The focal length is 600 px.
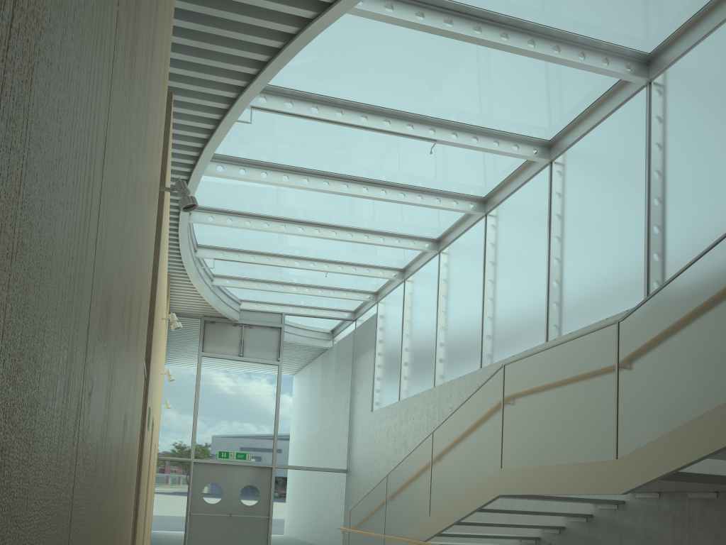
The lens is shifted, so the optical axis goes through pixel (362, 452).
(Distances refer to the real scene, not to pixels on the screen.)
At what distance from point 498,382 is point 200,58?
13.5ft

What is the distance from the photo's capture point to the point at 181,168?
7.63m

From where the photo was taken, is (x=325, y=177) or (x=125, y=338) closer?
(x=125, y=338)

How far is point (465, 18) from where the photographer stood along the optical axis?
18.8 feet

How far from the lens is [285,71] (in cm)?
651

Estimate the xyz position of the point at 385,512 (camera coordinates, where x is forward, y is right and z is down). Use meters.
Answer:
(8.48, 0.31, 0.84)

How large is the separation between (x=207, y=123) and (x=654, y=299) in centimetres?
521

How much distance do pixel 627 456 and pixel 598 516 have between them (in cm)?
269

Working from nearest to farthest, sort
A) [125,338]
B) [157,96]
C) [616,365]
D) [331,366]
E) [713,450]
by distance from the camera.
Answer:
[125,338] → [157,96] → [713,450] → [616,365] → [331,366]

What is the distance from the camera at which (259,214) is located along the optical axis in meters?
10.1

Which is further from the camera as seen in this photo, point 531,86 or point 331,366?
point 331,366

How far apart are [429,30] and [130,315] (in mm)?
5315

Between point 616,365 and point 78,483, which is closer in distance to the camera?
point 78,483

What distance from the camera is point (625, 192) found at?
6.64 m

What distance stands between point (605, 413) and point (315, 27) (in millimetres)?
4073

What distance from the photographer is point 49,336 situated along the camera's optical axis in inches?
26.1

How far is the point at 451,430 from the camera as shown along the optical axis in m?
6.72

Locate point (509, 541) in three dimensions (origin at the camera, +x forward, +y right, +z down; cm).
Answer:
(824, 200, 120)

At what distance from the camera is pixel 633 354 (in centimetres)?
417

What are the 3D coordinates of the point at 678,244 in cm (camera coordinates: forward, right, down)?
(588, 308, -203)

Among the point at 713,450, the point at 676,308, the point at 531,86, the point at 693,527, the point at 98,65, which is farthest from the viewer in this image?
the point at 531,86

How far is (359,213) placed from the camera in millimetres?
10098

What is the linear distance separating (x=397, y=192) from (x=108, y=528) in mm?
8683
